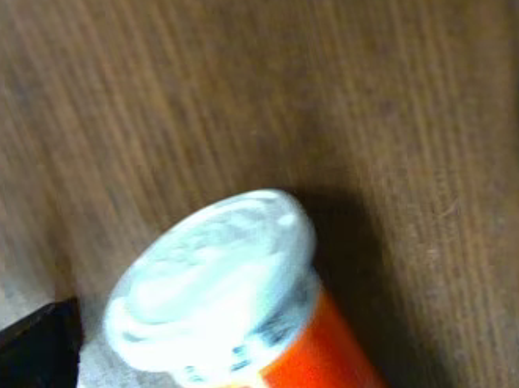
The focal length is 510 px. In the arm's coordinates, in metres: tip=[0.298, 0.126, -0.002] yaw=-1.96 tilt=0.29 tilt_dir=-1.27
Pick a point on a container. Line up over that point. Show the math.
Container: pixel (220, 318)
Going straight down, the gripper lands at: (303, 328)
Offset right in the picture ~ -0.016 m
Offset up in the picture ~ 0.010 m
Picture right, in the arm's axes = (cos(yaw), sin(yaw)) = (cos(-1.96), sin(-1.96)) = (-0.379, -0.925)
Picture up, in the arm's axes = (-sin(yaw), cos(yaw)) = (0.925, -0.379)
Move = offset right * picture right + offset up * picture up = -0.016 * (-0.379, -0.925) + 0.010 * (0.925, -0.379) = (0.015, 0.011) m
Goal = tip + move = (0.298, 0.126) + (0.015, 0.011) = (0.313, 0.137) m
Length of the move = sqrt(0.015**2 + 0.011**2) = 0.019 m
Lined up to begin with (within 0.02 m)? 0.019 < 0.02, so yes
